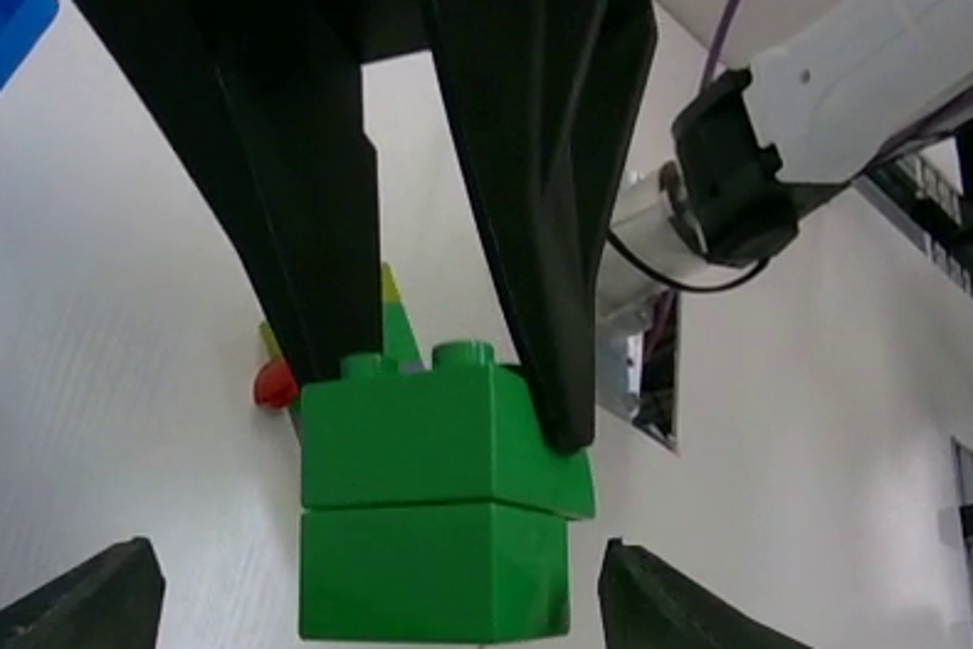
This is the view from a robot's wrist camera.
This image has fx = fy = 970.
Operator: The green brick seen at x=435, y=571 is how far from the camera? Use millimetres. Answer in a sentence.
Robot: Seen from the camera, the green brick seen at x=435, y=571 lies at a depth of 136 mm.
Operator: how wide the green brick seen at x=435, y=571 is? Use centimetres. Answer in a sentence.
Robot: To fit around the green brick seen at x=435, y=571, the fingers should spread 1.9 cm.
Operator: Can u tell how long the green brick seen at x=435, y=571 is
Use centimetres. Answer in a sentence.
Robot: From one end to the other, the green brick seen at x=435, y=571 is roughly 4.1 cm.
